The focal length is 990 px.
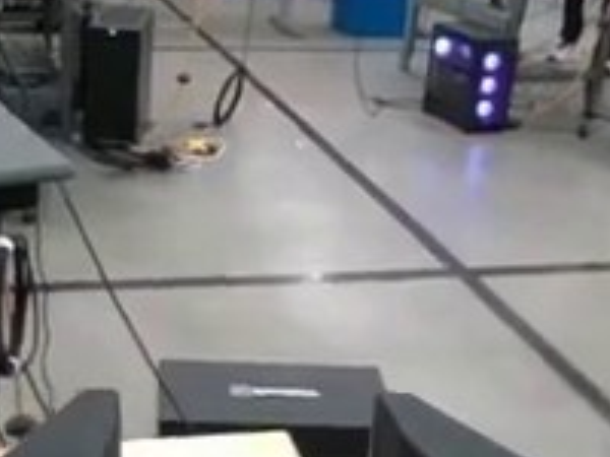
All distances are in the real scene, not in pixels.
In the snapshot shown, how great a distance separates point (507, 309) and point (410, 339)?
1.511 ft

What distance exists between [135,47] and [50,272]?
140.6cm

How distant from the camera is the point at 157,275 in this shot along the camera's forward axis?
11.223 feet

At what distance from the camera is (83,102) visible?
4426mm

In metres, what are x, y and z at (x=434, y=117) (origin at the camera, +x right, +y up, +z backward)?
(0.679, 0.601, -5.597)

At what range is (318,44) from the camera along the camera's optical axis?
22.179 feet

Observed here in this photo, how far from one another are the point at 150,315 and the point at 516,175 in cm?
228.9

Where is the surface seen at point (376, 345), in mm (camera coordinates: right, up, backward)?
(210, -366, -3130)

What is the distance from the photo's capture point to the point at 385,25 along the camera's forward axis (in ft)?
20.922

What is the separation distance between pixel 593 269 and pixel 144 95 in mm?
2037

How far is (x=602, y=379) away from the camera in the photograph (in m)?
3.103

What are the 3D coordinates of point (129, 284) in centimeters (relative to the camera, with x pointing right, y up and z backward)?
(-60.1, -19.3, -332.2)

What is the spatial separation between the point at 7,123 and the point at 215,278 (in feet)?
6.863

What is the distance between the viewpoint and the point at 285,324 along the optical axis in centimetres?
319.3

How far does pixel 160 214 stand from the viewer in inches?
154.63

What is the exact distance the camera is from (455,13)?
225.23 inches

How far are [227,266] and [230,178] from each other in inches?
36.65

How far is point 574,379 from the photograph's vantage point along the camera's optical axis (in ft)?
10.123
